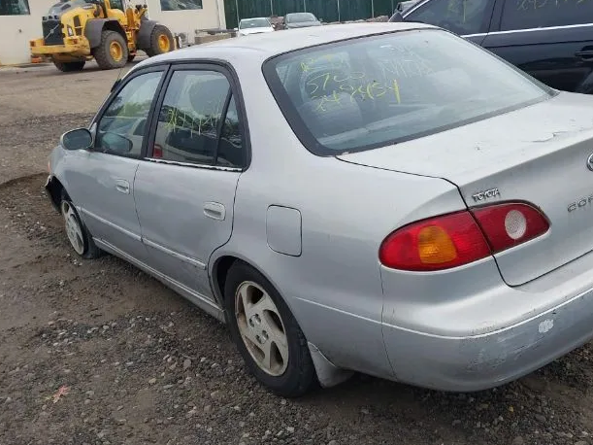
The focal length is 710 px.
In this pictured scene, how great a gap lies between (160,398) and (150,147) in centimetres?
138

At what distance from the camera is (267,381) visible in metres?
3.33

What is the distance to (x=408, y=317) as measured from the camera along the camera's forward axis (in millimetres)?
2426

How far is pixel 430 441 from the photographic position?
2.87 metres

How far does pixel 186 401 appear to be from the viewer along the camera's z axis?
11.3ft

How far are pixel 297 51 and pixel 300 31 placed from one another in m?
0.45

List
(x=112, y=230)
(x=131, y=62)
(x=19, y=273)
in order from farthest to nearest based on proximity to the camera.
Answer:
(x=131, y=62)
(x=19, y=273)
(x=112, y=230)

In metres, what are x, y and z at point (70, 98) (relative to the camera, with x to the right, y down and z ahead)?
(-5.05, -2.76, 16.26)

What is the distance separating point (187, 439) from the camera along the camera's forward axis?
3.15m

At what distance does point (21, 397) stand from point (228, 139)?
173cm

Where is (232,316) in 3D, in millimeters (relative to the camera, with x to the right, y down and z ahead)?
(-308, 453, 3447)

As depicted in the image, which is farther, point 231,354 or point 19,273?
point 19,273

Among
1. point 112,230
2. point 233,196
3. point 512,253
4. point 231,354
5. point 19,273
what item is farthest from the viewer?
point 19,273

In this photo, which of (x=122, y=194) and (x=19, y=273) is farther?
(x=19, y=273)

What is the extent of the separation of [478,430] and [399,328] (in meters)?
0.77

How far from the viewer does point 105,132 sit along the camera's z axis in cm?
467

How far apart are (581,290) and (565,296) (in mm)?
87

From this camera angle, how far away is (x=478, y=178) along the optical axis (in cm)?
242

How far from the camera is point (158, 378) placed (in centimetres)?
372

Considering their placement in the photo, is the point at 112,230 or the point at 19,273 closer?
the point at 112,230

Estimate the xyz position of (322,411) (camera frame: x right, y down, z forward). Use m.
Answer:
(0.12, 0.85, 3.18)

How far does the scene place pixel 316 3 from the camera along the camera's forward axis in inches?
1624

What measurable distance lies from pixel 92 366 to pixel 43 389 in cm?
28
